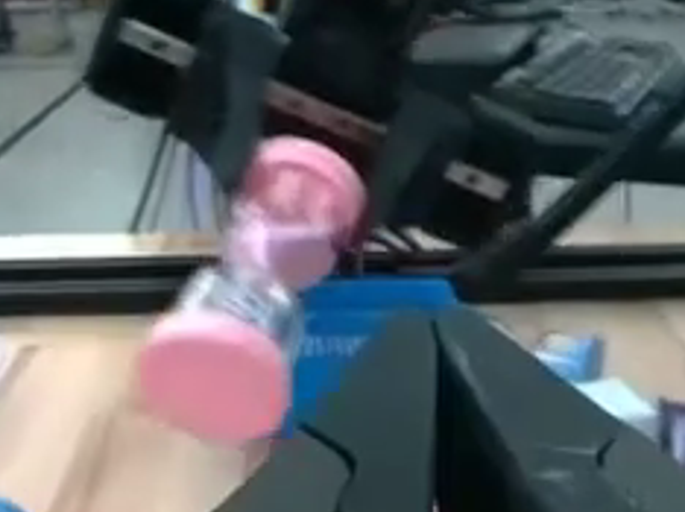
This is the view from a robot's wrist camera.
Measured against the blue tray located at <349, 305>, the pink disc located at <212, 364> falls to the left in the image.
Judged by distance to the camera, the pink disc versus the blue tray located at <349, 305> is closer.
